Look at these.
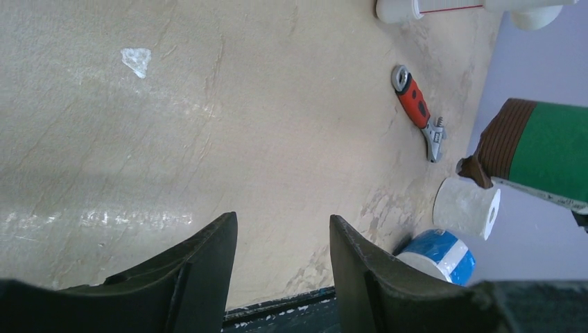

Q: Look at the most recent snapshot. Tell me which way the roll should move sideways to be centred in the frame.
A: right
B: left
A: B
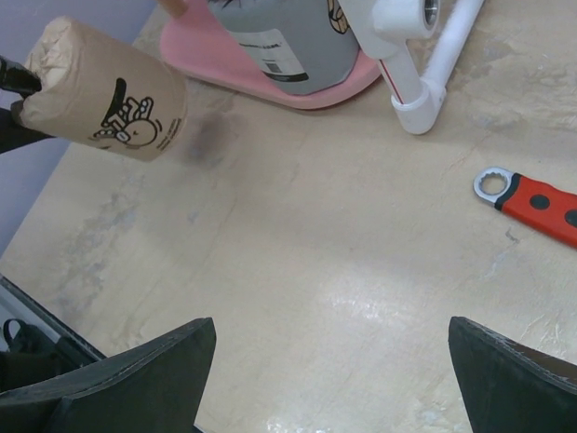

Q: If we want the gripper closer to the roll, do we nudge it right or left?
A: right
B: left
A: B
